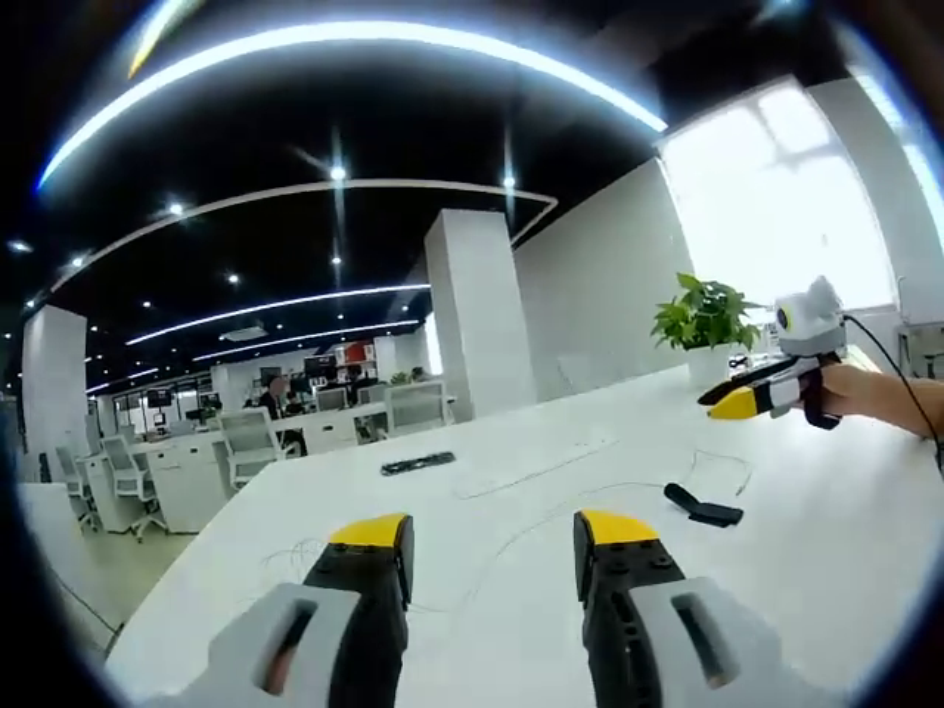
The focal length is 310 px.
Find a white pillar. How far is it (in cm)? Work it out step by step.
Location: (474, 279)
Edges: (437, 318), (521, 305)
Size in pixels = sqrt((521 - 437)^2 + (318 - 305)^2) = 85 px
Real size ≈ 82.7 cm
Distance from the camera = focal length * real size / size in pixels = 310 * 82.7 / 85 = 301.6 cm
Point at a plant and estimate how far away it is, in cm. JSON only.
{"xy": [699, 320], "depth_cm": 74.0}
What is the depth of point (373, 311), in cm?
503.1
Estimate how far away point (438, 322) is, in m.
3.072
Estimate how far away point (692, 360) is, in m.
0.812
